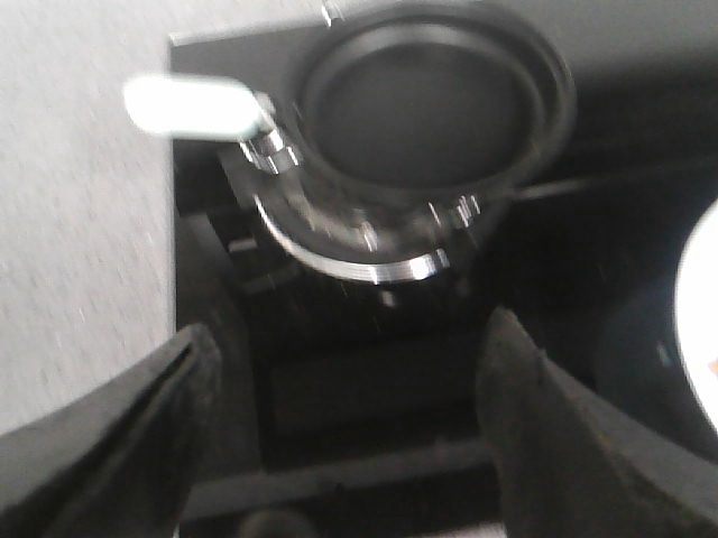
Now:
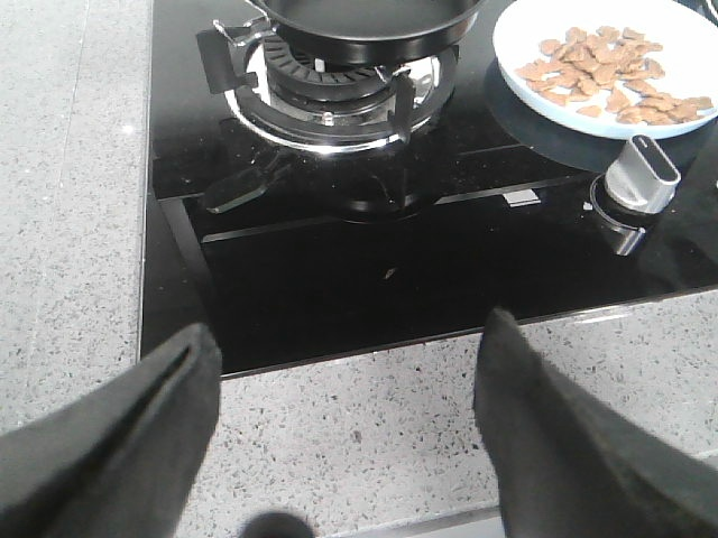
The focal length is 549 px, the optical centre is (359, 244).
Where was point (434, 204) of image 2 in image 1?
hidden
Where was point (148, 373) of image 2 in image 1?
on the gripper
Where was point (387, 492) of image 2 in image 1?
out of view
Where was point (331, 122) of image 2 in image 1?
[375, 242]
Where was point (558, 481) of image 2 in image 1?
on the gripper
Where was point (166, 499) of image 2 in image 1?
on the gripper
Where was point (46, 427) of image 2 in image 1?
on the gripper
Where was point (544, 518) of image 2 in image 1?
on the gripper
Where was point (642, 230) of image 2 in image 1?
out of view
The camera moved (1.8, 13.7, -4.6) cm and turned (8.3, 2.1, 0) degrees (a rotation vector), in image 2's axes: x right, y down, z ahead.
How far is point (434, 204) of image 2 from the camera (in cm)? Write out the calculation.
Same point in image 1: hidden, so can't triangulate
Estimated depth ≈ 36.3 cm
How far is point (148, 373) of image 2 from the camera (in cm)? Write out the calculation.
Same point in image 1: it moves with the camera, so can't triangulate
Estimated depth ≈ 8.9 cm
